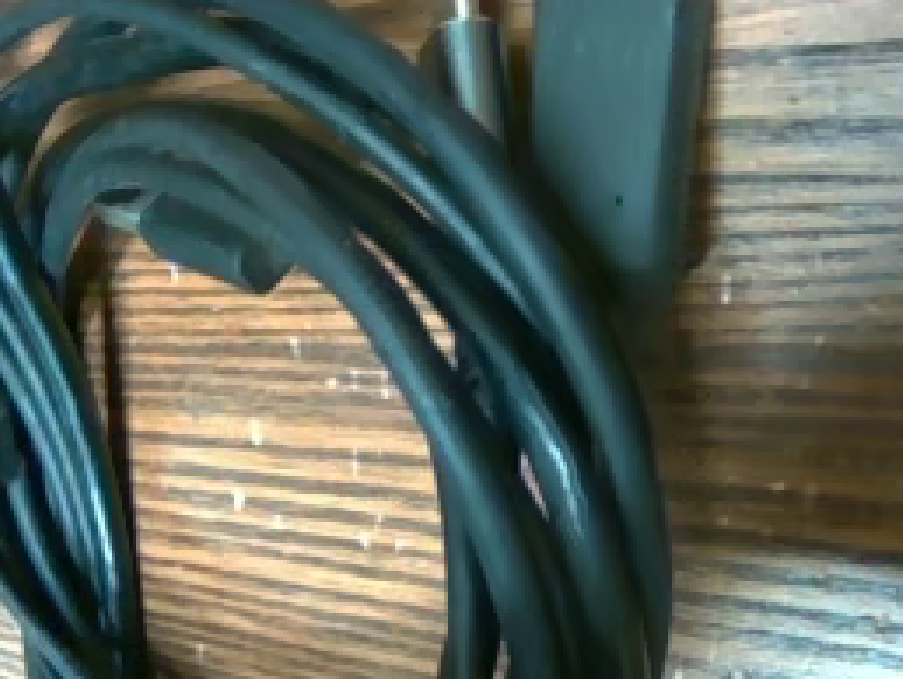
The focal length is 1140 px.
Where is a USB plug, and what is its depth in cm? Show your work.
Position in the image: (624, 12)
Endpoints: (532, 68), (700, 79)
Size in the image = √((700 − 532)² + (79 − 68)²) = 168 px
True size ≈ 1.5 cm
Depth = focal length × true size / size in the image = 1140 × 1.5 / 168 = 10.2 cm
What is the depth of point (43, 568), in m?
0.163
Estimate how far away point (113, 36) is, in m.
0.123
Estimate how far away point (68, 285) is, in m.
0.157
